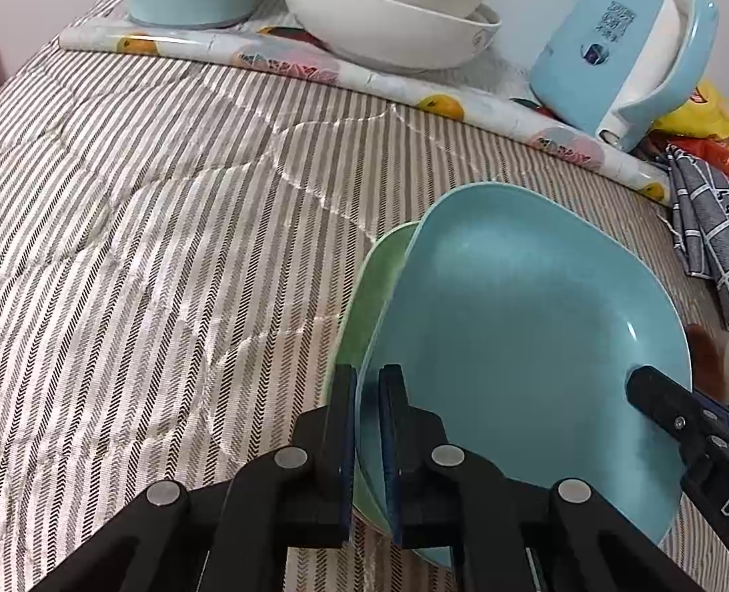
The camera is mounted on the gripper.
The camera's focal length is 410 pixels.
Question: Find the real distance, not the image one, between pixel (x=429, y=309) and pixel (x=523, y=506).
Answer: 0.090 m

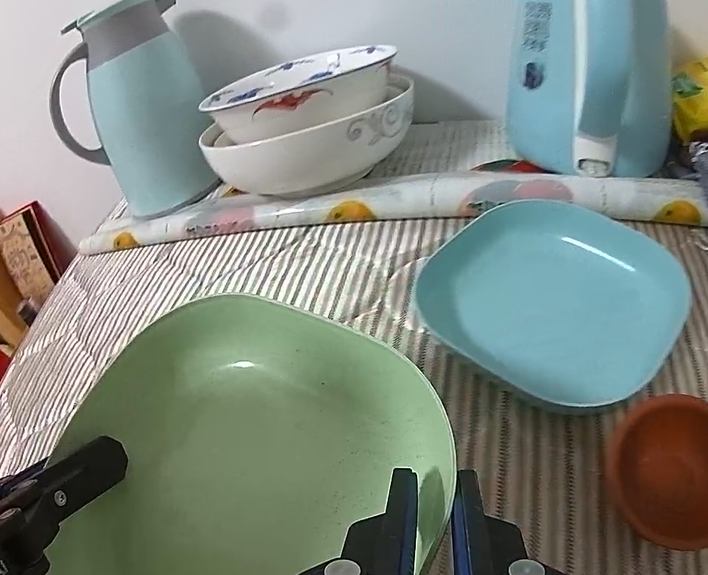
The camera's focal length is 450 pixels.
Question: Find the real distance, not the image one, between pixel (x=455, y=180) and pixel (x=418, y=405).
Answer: 0.229 m

